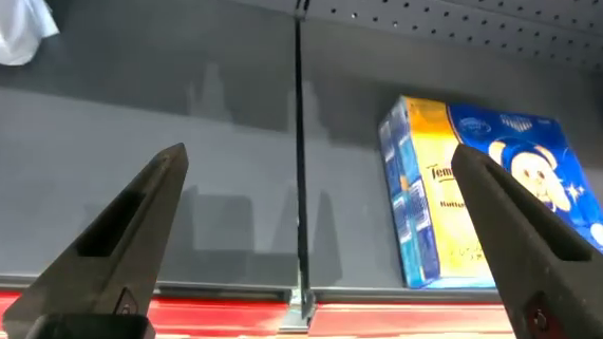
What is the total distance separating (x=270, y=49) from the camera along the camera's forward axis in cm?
34.4

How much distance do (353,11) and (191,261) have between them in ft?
1.02

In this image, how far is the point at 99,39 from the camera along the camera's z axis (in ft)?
0.97

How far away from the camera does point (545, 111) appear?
0.41m

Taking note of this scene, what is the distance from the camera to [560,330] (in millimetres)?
74

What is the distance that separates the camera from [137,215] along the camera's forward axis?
86 mm

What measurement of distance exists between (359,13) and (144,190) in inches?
14.12

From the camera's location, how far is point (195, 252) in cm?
23.6

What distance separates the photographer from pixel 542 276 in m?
0.08

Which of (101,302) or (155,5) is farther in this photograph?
(155,5)

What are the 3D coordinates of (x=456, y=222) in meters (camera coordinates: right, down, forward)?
(0.110, 0.038, 0.248)

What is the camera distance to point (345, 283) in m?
0.26

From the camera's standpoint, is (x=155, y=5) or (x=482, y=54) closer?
(x=155, y=5)

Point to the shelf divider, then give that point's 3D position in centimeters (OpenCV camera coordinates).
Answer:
[300,136], at (-0.1, -3.0, 31.3)

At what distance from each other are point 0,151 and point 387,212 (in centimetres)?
29.2

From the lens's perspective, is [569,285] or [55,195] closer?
[569,285]

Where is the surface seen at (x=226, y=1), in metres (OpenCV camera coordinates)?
(-0.080, -0.178, 0.361)

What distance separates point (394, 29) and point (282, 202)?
0.26 m
